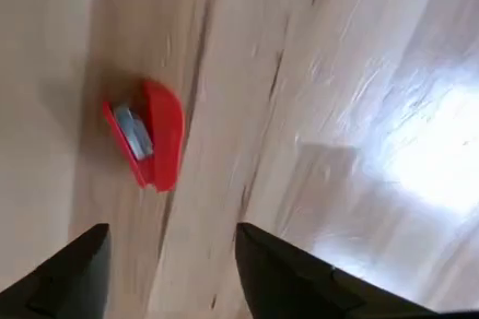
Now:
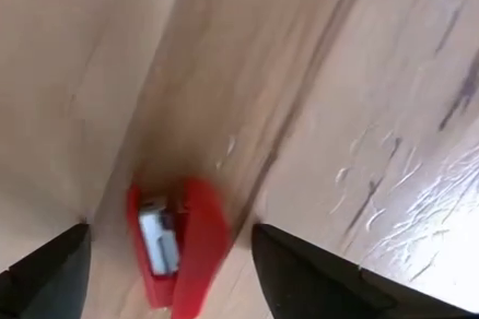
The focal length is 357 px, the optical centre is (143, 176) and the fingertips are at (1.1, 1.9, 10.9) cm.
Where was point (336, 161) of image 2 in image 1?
[249, 40]
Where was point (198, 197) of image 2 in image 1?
[154, 91]
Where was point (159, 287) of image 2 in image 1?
[143, 169]
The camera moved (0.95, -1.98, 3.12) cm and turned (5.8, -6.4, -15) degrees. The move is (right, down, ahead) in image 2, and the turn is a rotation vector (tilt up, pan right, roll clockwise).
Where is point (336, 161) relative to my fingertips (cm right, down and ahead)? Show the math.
In image 1: (249, 40)
Lens distortion: small
With the camera's turn undone = (249, 40) rotated by (-5.8, 6.4, 15) degrees = (318, 112)
Shift in y = 112 − 161 = -49 px
Pixels from centre = 112 − 176 = -64 px
Depth = (focal length × move down − pixels from centre × move ahead) ÷ shift = (357 × (-1.98) − (-64) × 3.12) ÷ (-49) = (-706.86 − (-199.68)) ÷ (-49) = -507.18 ÷ (-49) = 10.4 cm
Right of the camera = (x − centre x) × depth ÷ focal length = (336 − 143) × 10.4 ÷ 357 = 5.6 cm
Down from the camera = (y − centre y) × depth ÷ focal length = (161 − 176) × 10.4 ÷ 357 = -0.4 cm
From the fingertips = (right, down, depth) − fingertips = (5.6, -0.4, 10.4) − (1.1, 1.9, 10.9) = (4.5, -2.3, -0.5) cm
Between the fingers? no
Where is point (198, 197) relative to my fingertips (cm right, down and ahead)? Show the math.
In image 1: (154, 91)
Lens distortion: small
With the camera's turn undone = (154, 91) rotated by (-5.8, 6.4, 15) degrees = (210, 138)
Shift in y = 138 − 197 = -59 px
Pixels from centre = 138 − 176 = -38 px
Depth = (focal length × move down − pixels from centre × move ahead) ÷ shift = (357 × (-1.98) − (-38) × 3.12) ÷ (-59) = (-706.86 − (-118.56)) ÷ (-59) = -588.3 ÷ (-59) = 10.0 cm
Right of the camera = (x − centre x) × depth ÷ focal length = (198 − 143) × 10.0 ÷ 357 = 1.5 cm
Down from the camera = (y − centre y) × depth ÷ focal length = (197 − 176) × 10.0 ÷ 357 = 0.6 cm
From the fingertips = (right, down, depth) − fingertips = (1.5, 0.6, 10.0) − (1.1, 1.9, 10.9) = (0.4, -1.3, -0.9) cm
Between the fingers? maybe
